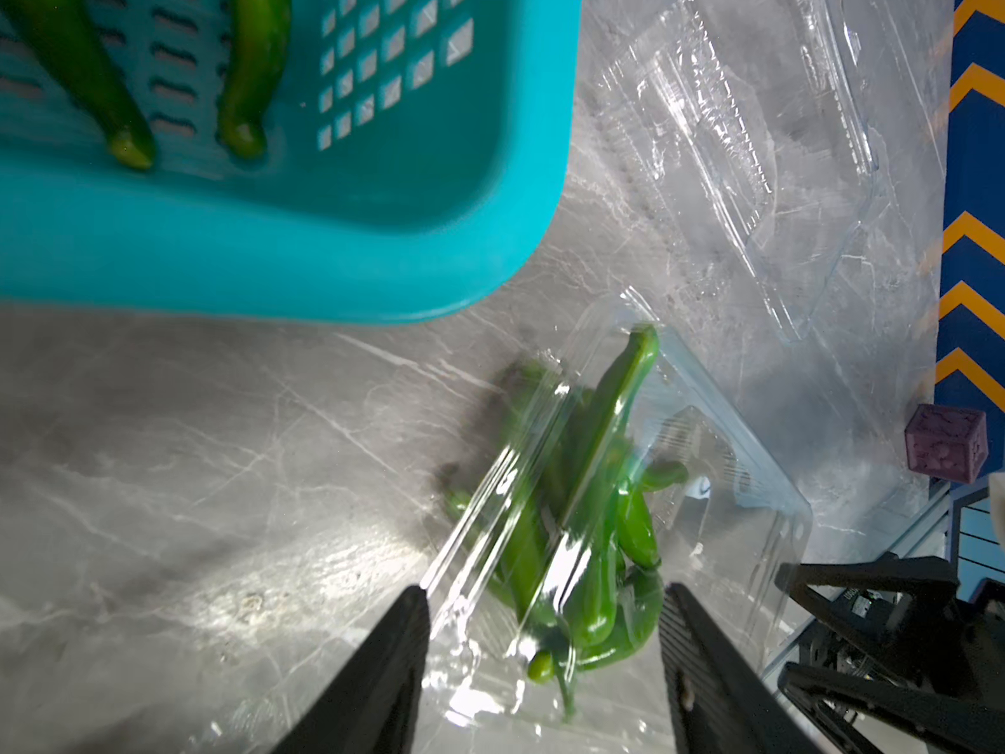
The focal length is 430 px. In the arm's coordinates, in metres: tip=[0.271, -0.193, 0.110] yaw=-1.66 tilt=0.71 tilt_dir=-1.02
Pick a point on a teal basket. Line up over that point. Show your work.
Teal basket: pixel (470, 72)
Spot straight below the gripper: (418, 487)
Gap right in the image ≈ -0.018 m (as if seen from straight overhead; perspective puts the point's pixel right of the landing spot)
Gap up in the image ≈ 0.101 m
Image right, in the arm's axes = (cos(yaw), sin(yaw)) = (cos(-1.66), sin(-1.66)) = (-0.089, -0.996)
Image up, in the arm's axes = (-sin(yaw), cos(yaw)) = (0.996, -0.089)
Move = gap right × image right + gap up × image up = -0.018 × (-0.089, -0.996) + 0.101 × (0.996, -0.089) = (0.102, 0.009) m
New position = tip + move = (0.271, -0.193) + (0.102, 0.009) = (0.373, -0.184) m
Length of the move = √(0.102² + 0.009²) = 0.102 m
Lined up to begin with (within 0.02 m)? 0.102 ≥ 0.02, so no
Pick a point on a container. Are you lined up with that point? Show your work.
Container: pixel (619, 379)
Spot straight below the gripper: (418, 487)
Gap right in the image ≈ 0.057 m
Gap up in the image ≈ 0.041 m
Image right, in the arm's axes = (cos(yaw), sin(yaw)) = (cos(-1.66), sin(-1.66)) = (-0.089, -0.996)
Image up, in the arm's axes = (-sin(yaw), cos(yaw)) = (0.996, -0.089)
Move = gap right × image right + gap up × image up = 0.057 × (-0.089, -0.996) + 0.041 × (0.996, -0.089) = (0.036, -0.060) m
New position = tip + move = (0.271, -0.193) + (0.036, -0.060) = (0.307, -0.253) m
Length of the move = √(0.036² + (-0.060)²) = 0.070 m
Lined up (within 0.02 m)? 0.070 ≥ 0.02, so no
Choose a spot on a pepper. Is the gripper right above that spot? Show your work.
Pepper: pixel (267, 56)
Spot straight below the gripper: (418, 487)
Gap right in the image ≈ -0.046 m
Gap up in the image ≈ 0.128 m
Image right, in the arm's axes = (cos(yaw), sin(yaw)) = (cos(-1.66), sin(-1.66)) = (-0.089, -0.996)
Image up, in the arm's axes = (-sin(yaw), cos(yaw)) = (0.996, -0.089)
Move = gap right × image right + gap up × image up = -0.046 × (-0.089, -0.996) + 0.128 × (0.996, -0.089) = (0.132, 0.034) m
New position = tip + move = (0.271, -0.193) + (0.132, 0.034) = (0.403, -0.159) m
Length of the move = √(0.132² + 0.034²) = 0.136 m
Lined up (within 0.02 m)? 0.136 ≥ 0.02, so no
